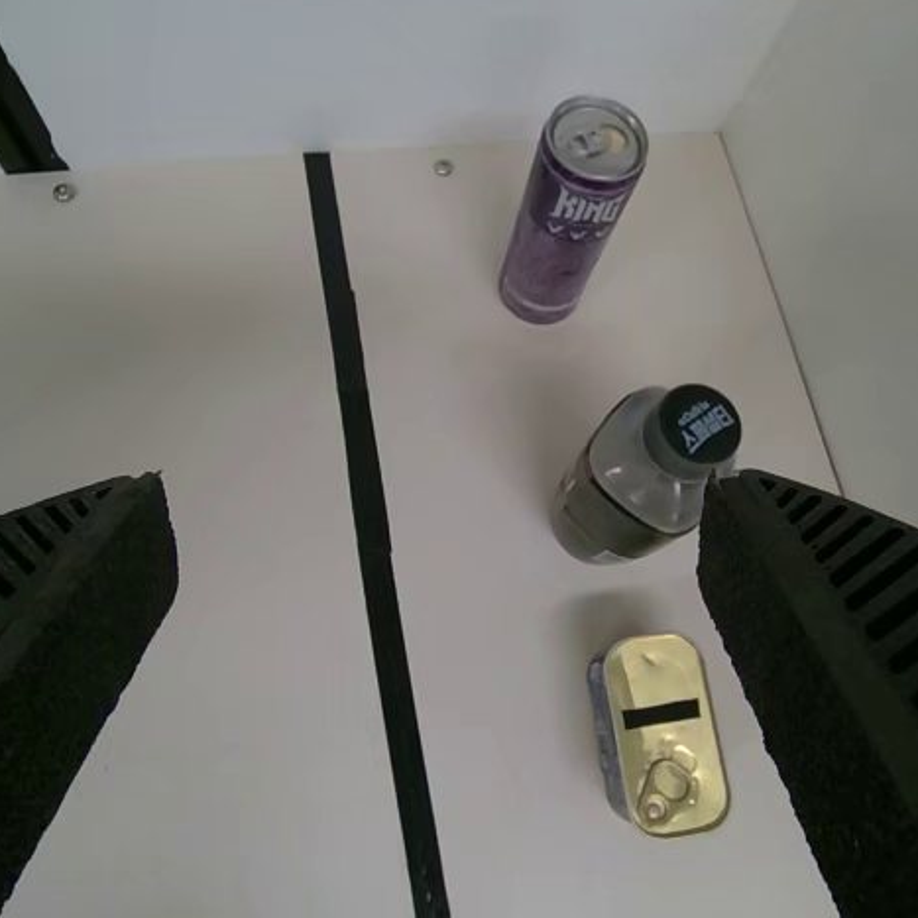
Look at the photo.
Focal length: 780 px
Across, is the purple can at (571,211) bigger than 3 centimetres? Yes
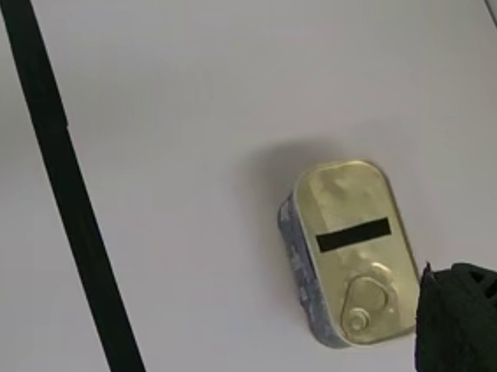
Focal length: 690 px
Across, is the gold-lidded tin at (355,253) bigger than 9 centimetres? No
